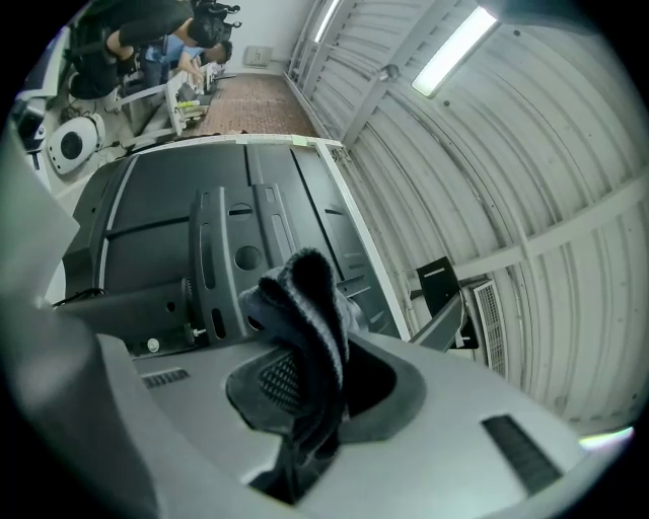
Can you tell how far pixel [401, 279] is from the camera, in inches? It's roughly 53.2 inches from the lens.
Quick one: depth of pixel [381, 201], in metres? I'd say 1.756 metres.
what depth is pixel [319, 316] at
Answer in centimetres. The depth is 7.4 centimetres.
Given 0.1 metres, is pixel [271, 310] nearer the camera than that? yep
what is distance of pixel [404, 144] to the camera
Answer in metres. The depth is 1.298 metres.
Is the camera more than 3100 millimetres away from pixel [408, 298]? nope
